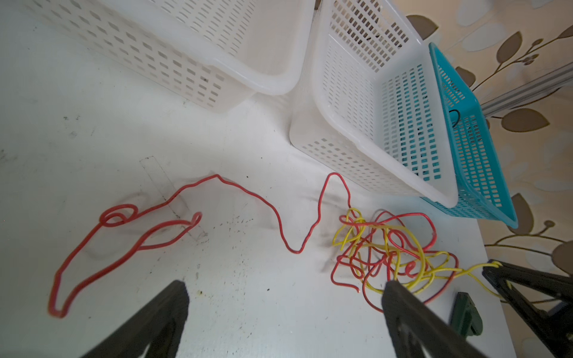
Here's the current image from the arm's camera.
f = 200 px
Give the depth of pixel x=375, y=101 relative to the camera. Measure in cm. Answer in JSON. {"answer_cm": 43.5}
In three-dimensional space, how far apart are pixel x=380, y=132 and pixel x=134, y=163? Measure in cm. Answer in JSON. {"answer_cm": 40.1}
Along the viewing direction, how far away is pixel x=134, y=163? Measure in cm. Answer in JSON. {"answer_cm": 17.5}
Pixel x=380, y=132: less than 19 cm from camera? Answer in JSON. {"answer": false}
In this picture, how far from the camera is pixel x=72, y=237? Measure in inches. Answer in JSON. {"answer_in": 5.6}
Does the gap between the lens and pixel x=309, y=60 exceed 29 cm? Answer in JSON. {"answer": false}
